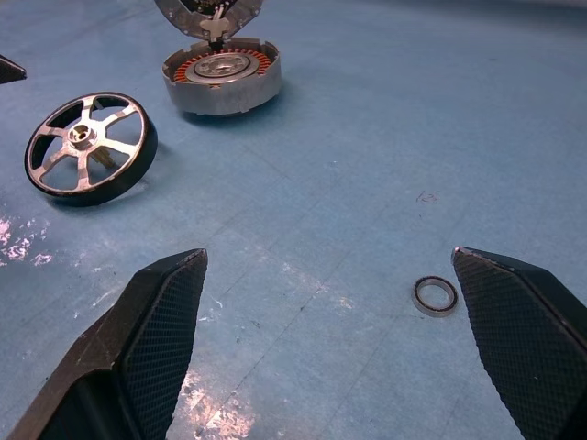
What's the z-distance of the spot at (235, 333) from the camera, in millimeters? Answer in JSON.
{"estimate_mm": 170}
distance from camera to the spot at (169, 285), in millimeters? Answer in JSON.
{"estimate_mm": 77}
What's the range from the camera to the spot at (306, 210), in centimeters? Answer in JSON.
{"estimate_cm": 21.9}
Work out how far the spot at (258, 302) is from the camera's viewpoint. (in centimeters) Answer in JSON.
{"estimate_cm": 18.0}
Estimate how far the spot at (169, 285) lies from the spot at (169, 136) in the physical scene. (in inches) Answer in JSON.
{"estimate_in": 9.1}
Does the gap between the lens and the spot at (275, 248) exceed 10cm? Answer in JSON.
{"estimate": true}
